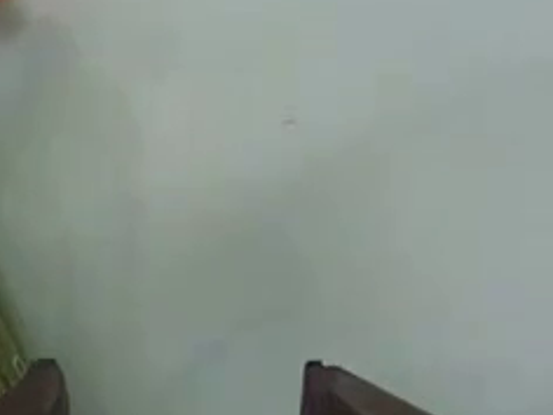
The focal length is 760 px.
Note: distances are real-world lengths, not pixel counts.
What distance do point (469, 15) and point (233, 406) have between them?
9.6 cm

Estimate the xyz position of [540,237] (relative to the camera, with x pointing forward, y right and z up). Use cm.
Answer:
(16.5, 5.1, -0.7)

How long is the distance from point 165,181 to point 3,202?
0.131ft

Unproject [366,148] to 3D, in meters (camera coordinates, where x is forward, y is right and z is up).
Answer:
(0.170, 0.018, 0.012)

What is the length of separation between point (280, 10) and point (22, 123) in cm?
6.5

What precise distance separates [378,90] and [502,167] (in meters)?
0.03

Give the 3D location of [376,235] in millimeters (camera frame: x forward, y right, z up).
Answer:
(167, 20, -6)

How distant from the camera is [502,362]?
162 mm

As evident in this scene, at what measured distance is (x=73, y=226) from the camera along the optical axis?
17.2 cm

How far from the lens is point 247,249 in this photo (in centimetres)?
16.9

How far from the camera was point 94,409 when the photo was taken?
165mm

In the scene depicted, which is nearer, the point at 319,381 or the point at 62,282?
the point at 319,381

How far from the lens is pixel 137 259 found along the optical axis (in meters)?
0.17

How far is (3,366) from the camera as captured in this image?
0.15 m

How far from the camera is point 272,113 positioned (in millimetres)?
173

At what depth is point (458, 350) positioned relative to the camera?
0.16 m

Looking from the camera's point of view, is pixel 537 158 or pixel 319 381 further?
pixel 537 158

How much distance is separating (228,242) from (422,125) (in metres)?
0.05

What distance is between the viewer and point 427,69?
0.17m
